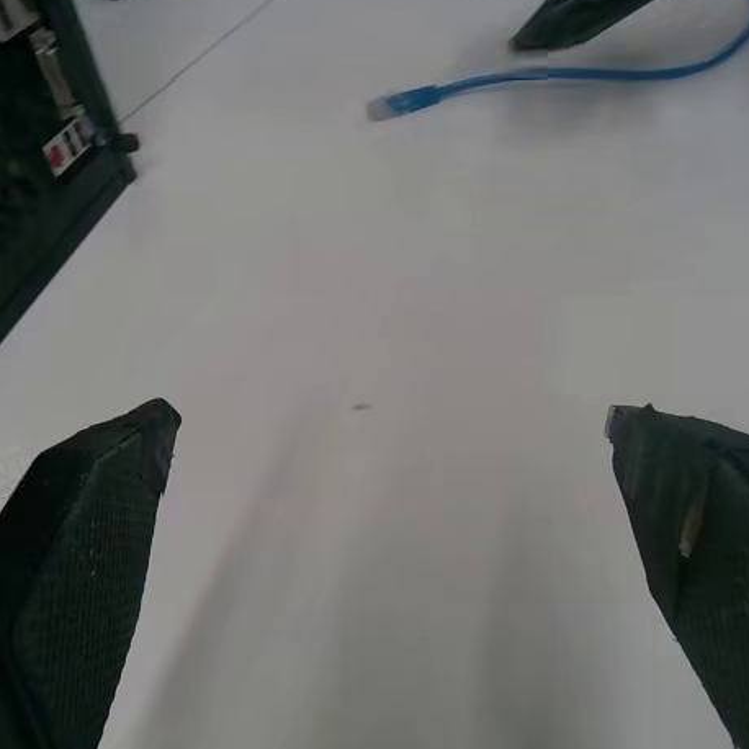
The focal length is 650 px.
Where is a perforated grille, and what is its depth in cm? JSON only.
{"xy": [74, 628], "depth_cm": 6.6}
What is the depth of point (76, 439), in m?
0.08
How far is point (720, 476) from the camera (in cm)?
7.3
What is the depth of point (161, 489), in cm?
9.8
